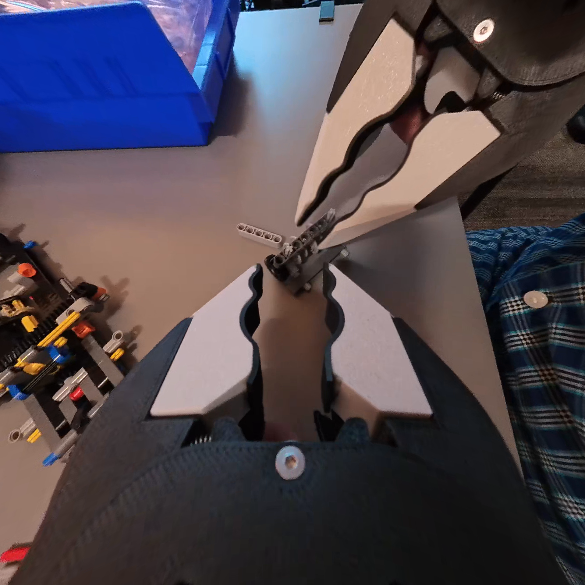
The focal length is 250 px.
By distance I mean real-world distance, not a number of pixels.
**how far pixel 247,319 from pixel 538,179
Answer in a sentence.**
It's about 161.7 cm.

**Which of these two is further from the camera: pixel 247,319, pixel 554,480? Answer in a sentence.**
The more distant is pixel 554,480.

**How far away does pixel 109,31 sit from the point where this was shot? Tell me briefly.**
Close to 15.9 cm.

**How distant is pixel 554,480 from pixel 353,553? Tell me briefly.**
Just about 16.0 cm.

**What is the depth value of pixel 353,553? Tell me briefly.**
Somewhere near 3.9 cm.

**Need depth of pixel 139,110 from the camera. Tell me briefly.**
21.1 cm or so.

